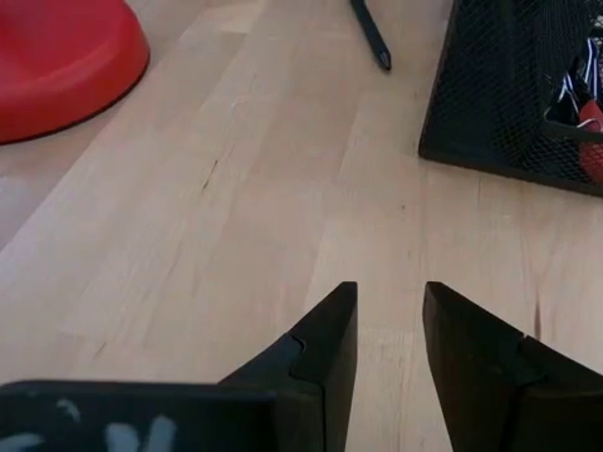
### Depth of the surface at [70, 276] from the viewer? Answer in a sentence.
In camera coordinates, the surface at [70, 276] has a depth of 7.0 inches.

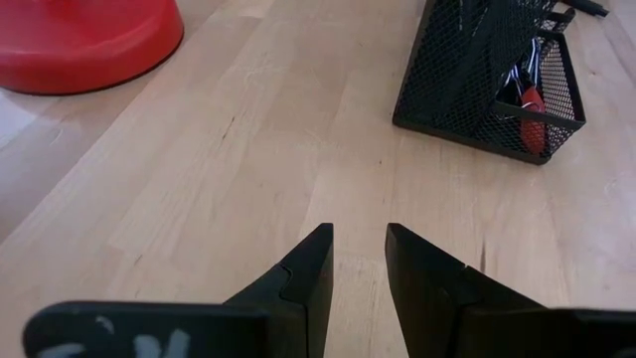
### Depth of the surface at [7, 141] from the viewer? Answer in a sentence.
In camera coordinates, the surface at [7, 141] has a depth of 7.7 inches.

